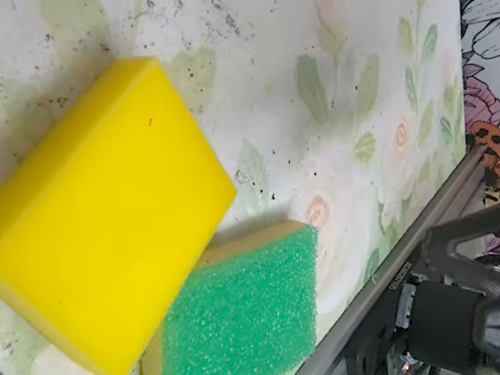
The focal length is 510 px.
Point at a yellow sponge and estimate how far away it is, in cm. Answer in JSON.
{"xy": [88, 237], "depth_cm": 16.4}
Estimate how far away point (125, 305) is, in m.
0.18
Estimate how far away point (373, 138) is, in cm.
40.3
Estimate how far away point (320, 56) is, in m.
0.33
